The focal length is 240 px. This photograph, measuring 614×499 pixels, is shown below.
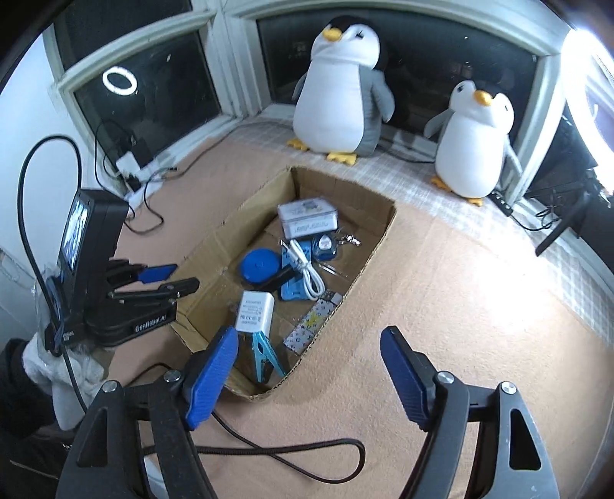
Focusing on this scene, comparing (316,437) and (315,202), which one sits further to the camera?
(315,202)

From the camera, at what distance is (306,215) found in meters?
0.271

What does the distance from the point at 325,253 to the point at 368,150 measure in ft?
0.838

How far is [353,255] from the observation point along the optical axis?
294 mm

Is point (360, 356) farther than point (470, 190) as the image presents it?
No

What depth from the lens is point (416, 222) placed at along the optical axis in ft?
1.064

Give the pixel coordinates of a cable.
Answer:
(292, 457)

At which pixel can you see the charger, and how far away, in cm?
(255, 311), 24.2 cm

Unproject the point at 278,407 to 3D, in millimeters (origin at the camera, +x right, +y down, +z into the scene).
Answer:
(-32, 148, 216)

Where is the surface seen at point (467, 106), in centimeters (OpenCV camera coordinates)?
(23.4, -23.6, 22.8)

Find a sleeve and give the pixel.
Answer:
(23, 384)

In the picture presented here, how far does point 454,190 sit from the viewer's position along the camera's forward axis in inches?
13.37

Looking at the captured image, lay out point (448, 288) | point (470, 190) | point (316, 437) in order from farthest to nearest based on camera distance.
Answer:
point (470, 190), point (448, 288), point (316, 437)

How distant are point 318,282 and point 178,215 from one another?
30.2cm

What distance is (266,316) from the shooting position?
24.1 cm

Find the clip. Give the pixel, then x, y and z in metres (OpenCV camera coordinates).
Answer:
[263, 353], at (-0.044, 0.085, 0.218)

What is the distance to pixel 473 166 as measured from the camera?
0.921 ft

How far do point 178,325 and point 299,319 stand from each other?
0.137m

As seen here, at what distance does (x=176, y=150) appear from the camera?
1.666 feet

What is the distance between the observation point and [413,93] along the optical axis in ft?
1.144

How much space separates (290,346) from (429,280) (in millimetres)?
189
